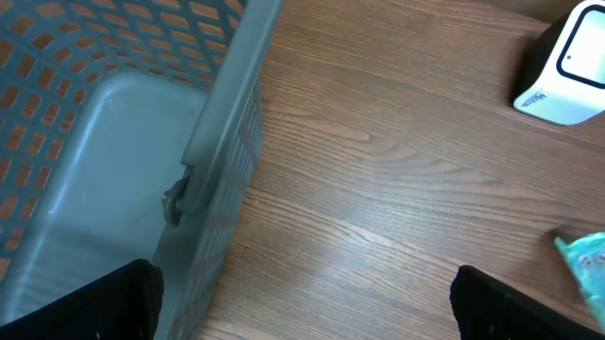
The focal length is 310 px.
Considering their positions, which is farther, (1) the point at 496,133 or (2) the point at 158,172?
(1) the point at 496,133

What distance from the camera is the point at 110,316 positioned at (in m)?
0.075

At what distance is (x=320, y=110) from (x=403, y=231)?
19.5 centimetres

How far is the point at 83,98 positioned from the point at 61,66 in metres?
0.056

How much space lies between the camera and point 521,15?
17.54 inches

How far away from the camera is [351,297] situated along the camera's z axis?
1.250ft

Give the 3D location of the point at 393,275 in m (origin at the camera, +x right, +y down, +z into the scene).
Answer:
(0.113, 0.131, 0.385)

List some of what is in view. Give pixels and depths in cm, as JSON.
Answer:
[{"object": "scanner", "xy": [567, 65], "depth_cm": 35.9}]

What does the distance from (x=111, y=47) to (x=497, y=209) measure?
515 mm

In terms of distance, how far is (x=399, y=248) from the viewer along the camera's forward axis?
391mm

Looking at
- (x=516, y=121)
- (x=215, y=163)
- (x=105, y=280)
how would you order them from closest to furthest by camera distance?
1. (x=105, y=280)
2. (x=215, y=163)
3. (x=516, y=121)

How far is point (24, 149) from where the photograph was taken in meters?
0.324

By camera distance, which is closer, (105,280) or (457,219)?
(105,280)

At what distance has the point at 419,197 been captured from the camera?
1.315ft

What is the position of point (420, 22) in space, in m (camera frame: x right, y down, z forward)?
(0.170, -0.218, 0.445)

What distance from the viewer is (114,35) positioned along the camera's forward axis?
1.060ft

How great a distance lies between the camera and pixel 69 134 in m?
0.373

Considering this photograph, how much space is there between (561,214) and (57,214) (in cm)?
64.2
